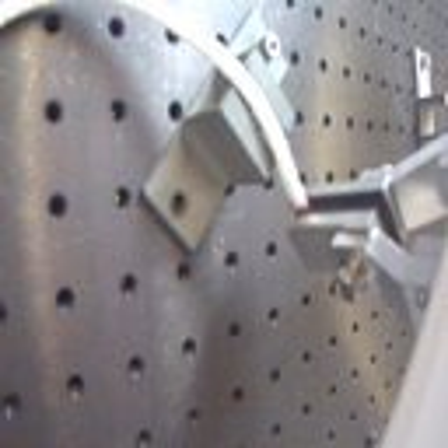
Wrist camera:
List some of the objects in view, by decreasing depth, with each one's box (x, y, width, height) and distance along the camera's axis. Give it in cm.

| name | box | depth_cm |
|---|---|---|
| metal angle bracket | [413, 49, 35, 98] | 27.9 |
| metal angle bracket | [144, 10, 150, 242] | 14.1 |

